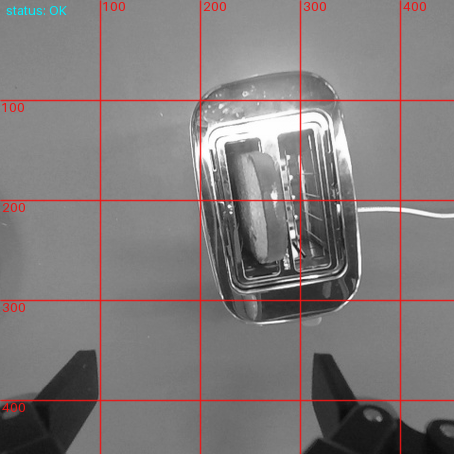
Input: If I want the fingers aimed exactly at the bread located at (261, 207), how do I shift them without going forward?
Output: Right by 3.7 cm, up by 5.9 cm
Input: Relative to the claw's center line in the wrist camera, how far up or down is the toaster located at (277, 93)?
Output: Up by 16.6 cm
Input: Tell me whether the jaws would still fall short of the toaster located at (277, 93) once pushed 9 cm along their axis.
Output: Yes
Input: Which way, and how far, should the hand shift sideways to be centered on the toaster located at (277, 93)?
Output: Right by 5.5 cm
